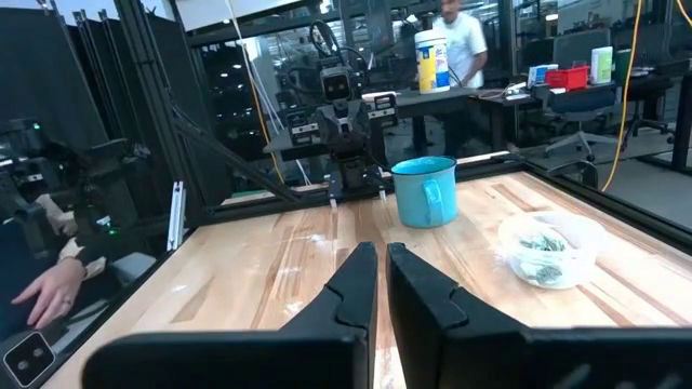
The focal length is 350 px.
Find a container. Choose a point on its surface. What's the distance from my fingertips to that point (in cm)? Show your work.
Where the fingertips would meet: at (386, 255), depth ≈ 10.9 cm
Container: at (424, 174), depth ≈ 53.8 cm
Forward = object depth - fingertip depth = 53.8 - 10.9 = 42.9 cm
Right of the fingertips ≈ 10.0 cm
Down from the fingertips ≈ -5.2 cm
Total distance = √(forward² + right² + down²) = √(42.9² + 10.0² + (-5.2)²) = 44.4 cm
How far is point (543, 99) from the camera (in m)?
2.217
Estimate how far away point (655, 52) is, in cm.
271.1
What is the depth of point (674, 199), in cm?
212.1
